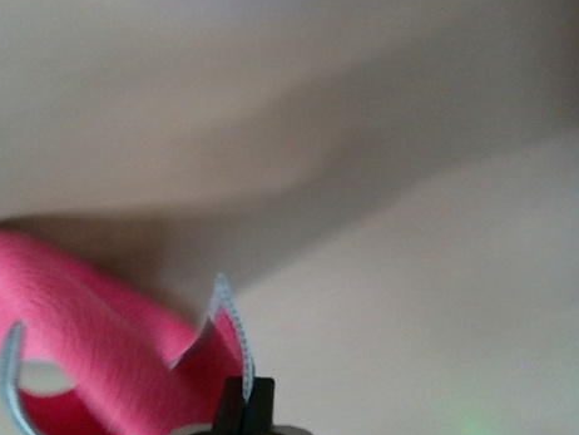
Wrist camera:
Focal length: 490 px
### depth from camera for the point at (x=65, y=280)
22.0cm

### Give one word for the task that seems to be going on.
Grasping

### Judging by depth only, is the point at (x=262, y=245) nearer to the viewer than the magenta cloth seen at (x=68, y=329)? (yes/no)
No

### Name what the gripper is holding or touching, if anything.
A pink cloth with light blue edging.

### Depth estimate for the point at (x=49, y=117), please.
19.9cm

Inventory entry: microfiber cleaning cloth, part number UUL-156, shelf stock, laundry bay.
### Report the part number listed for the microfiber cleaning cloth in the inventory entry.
The part number listed is UUL-156.

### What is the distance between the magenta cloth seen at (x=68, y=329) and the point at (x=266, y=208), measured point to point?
10.5cm

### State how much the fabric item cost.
Can't tell from the photo.

